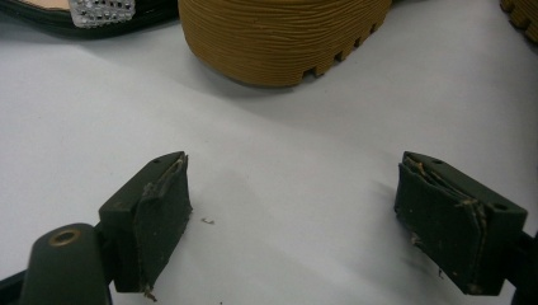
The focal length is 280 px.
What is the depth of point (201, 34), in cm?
12.5
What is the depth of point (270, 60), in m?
0.120
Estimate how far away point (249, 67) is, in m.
0.125
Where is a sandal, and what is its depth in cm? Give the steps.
Location: (81, 18)
Opposite edges: (19, 19), (173, 19)
Size in the image = 173 - 19 = 154 px
Physical size ≈ 8.9 cm
Depth = focal length × physical size / size in the image = 280 × 8.9 / 154 = 16.2 cm
